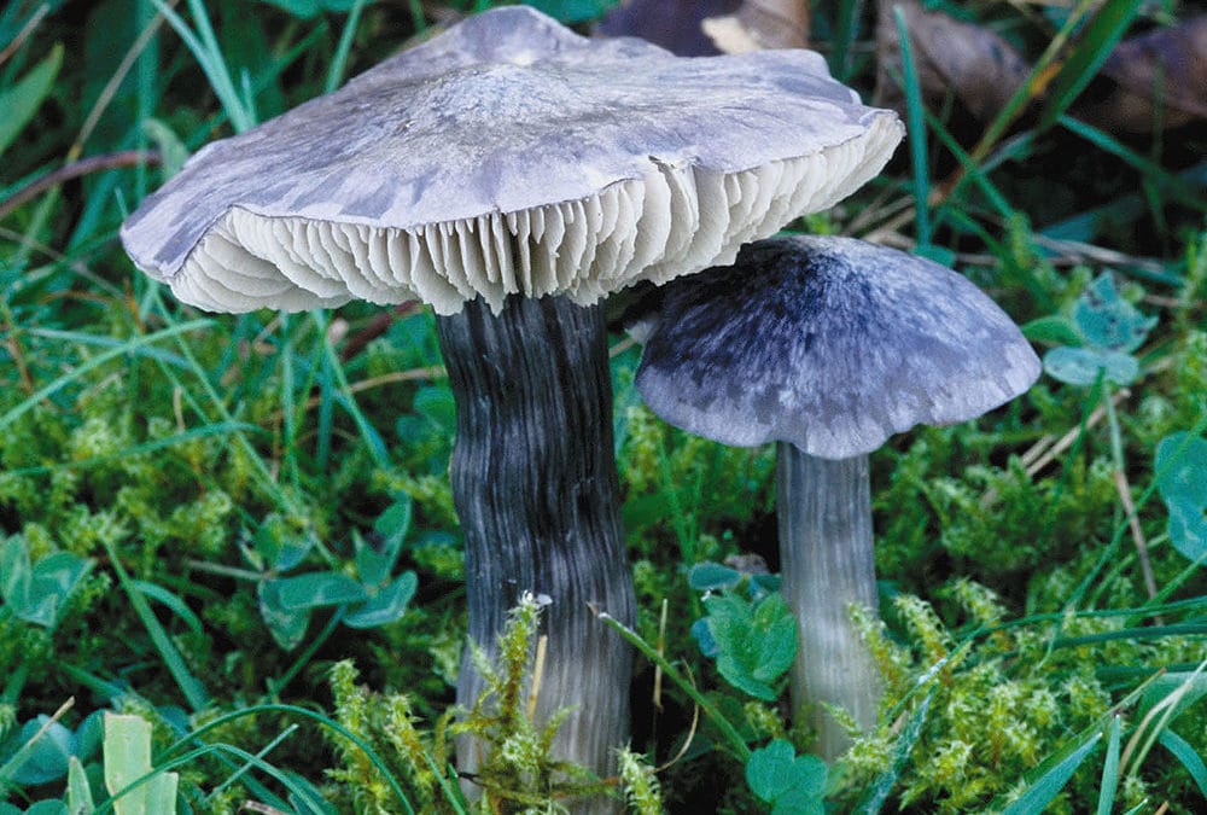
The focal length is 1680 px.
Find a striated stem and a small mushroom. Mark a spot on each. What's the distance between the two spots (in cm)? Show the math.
Striated stem: at (827, 587), depth ≈ 20.6 cm
Small mushroom: at (828, 409), depth ≈ 18.7 cm
Difference in the image plane ≈ 2.2 cm
Depth difference = 20.6 − 18.7 = 1.9 cm
Total distance = √(difference in the image plane² + depth difference²) = √(2.2² + 1.9²) = 2.9 cm
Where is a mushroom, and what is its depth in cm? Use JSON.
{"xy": [520, 272], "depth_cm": 18.3}
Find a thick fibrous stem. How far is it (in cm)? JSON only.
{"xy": [542, 506], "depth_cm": 20.2}
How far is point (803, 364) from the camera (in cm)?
19.0
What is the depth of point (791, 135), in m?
0.176
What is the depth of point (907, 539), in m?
0.246
